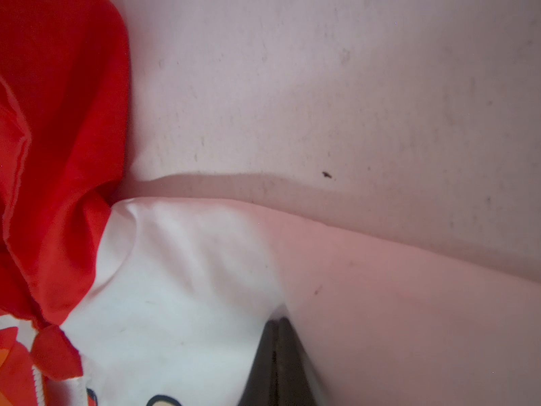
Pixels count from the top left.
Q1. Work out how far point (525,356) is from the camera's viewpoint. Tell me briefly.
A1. It's about 2.5 inches away.

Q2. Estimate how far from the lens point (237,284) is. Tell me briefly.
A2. 3.9 inches or so.

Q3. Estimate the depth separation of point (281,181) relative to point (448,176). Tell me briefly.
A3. About 0.9 inches.

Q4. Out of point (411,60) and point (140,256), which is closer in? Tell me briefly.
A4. Closer: point (411,60)

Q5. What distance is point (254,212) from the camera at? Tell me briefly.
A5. Looks like 3.8 inches.

